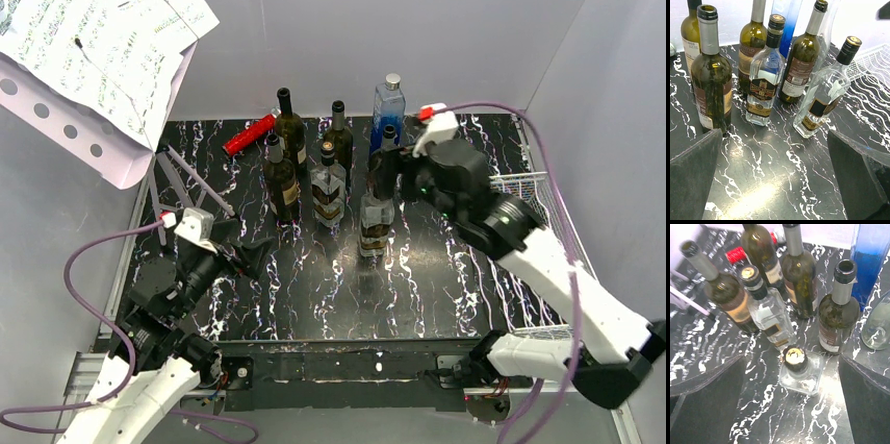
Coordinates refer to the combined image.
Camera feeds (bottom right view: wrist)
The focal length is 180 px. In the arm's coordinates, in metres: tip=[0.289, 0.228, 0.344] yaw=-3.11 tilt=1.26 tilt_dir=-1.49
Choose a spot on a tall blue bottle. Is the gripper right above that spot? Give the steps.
Tall blue bottle: pixel (871, 260)
Spot straight below the gripper: (805, 382)
Error right in the image ~ 0.129 m
Error up in the image ~ 0.222 m
Image right, in the arm's axes = (cos(yaw), sin(yaw)) = (cos(-3.11), sin(-3.11)) = (-1.000, -0.032)
Image up, in the arm's axes = (-sin(yaw), cos(yaw)) = (0.032, -1.000)
Move = error right * image right + error up * image up = 0.129 * (-1.000, -0.032) + 0.222 * (0.032, -1.000) = (-0.122, -0.226) m
New position = tip + move = (0.289, 0.228) + (-0.122, -0.226) = (0.167, 0.002) m
Length of the move = sqrt((-0.122)**2 + (-0.226)**2) = 0.257 m
Lined up (within 0.02 m)? 0.257 >= 0.02, so no
